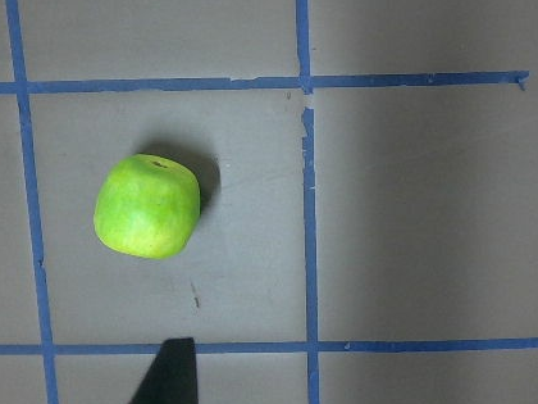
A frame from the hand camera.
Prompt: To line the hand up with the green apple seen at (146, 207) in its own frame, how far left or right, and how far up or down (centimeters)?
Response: left 14.9, down 2.8

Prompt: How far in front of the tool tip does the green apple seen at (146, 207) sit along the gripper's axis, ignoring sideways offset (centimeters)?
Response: 27.9

